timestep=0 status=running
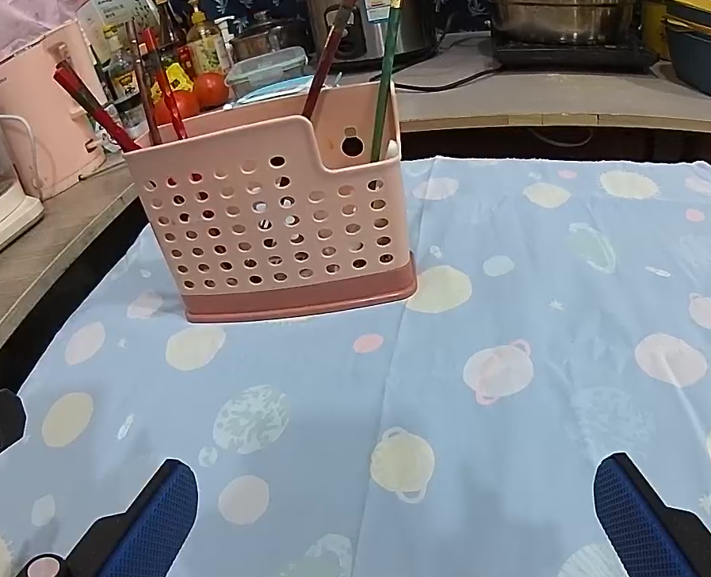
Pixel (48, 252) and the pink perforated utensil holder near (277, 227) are 13 inches apart.
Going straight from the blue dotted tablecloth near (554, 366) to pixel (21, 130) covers 30 inches.
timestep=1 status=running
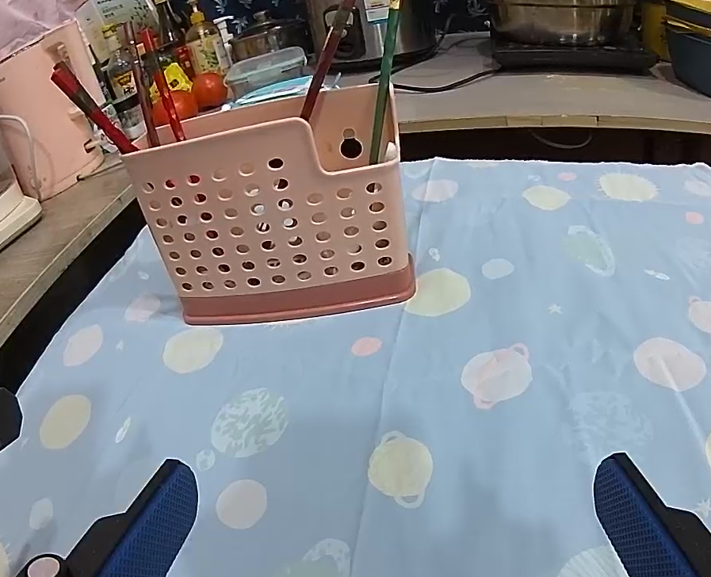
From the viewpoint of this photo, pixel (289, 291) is 14 inches away.
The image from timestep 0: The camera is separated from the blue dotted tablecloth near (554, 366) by 11 inches.
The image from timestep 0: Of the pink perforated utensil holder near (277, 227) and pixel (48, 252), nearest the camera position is the pink perforated utensil holder near (277, 227).
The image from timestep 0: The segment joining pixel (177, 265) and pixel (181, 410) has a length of 4 inches.
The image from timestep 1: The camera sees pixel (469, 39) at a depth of 40 inches.
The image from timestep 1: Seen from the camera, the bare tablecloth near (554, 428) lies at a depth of 9 inches.
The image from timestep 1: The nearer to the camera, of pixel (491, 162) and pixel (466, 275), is pixel (466, 275).
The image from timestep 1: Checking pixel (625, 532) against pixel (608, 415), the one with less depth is pixel (625, 532).
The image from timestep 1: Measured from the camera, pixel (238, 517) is 9 inches away.
